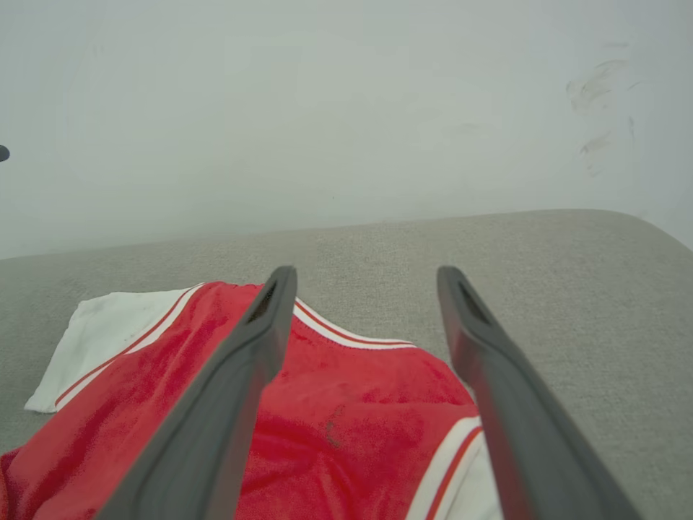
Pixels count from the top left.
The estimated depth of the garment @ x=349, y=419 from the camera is 19.4 cm.
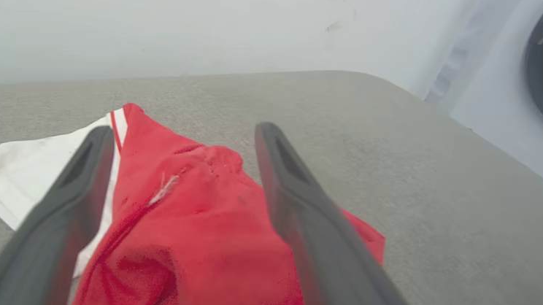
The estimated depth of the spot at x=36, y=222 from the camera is 6.5 cm.
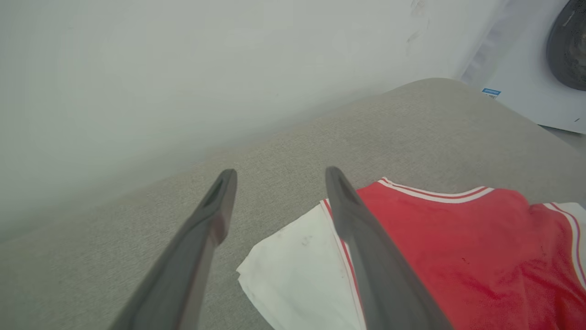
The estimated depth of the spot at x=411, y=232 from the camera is 26.9 cm.
